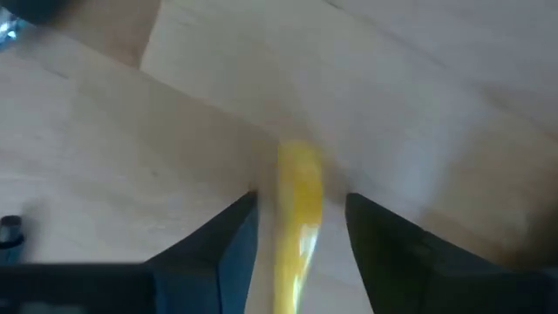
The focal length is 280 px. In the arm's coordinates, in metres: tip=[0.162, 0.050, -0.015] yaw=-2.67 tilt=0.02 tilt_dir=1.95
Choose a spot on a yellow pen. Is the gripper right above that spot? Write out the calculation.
Yellow pen: pixel (299, 214)
Where the gripper would land: (305, 202)
Error right in the picture ≈ -0.004 m
Error up in the picture ≈ 0.000 m
Picture right, in the arm's axes = (cos(yaw), sin(yaw)) = (cos(-2.67), sin(-2.67)) = (-0.891, -0.454)
Picture up, in the arm's axes = (-sin(yaw), cos(yaw)) = (0.454, -0.891)
Move = error right × picture right + error up × picture up = -0.004 × (-0.891, -0.454) + 0.000 × (0.454, -0.891) = (0.004, 0.002) m
Goal = tip + move = (0.162, 0.050) + (0.004, 0.002) = (0.166, 0.052) m
Length of the move = √(0.004² + 0.002²) = 0.004 m
Lined up (within 0.02 m)? 0.004 < 0.02, so yes
